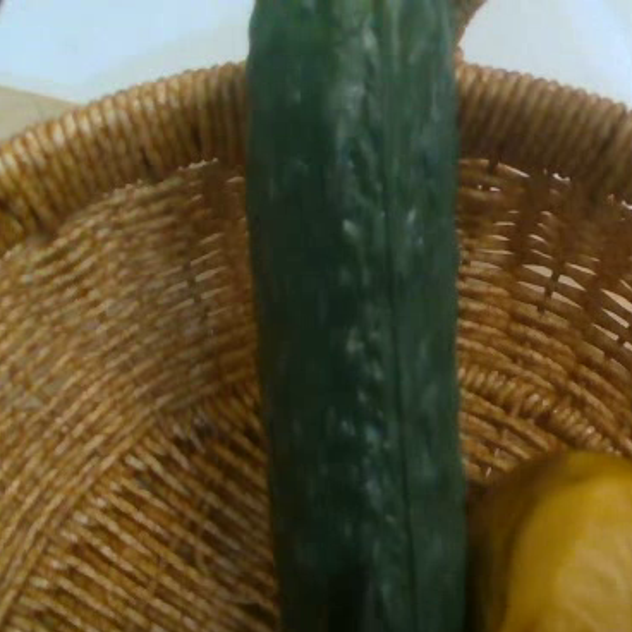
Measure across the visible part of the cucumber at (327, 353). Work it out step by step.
True span ≈ 3.5 cm
Edge pixels: (259, 355), (453, 352)
Apparent span = √((453 - 259)² + (355 - 352)²) = 194 px
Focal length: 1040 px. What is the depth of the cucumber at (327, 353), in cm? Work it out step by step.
Depth = focal length × true span / apparent span = 1040 × 3.5 / 194 = 18.8 cm
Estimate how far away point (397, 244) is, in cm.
17.7
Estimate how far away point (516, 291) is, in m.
0.26
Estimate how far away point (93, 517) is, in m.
0.25
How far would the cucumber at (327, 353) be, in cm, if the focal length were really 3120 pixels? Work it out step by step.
Depth = focal length × true span / apparent span = 3120 × 3.5 / 194 = 56.3 cm
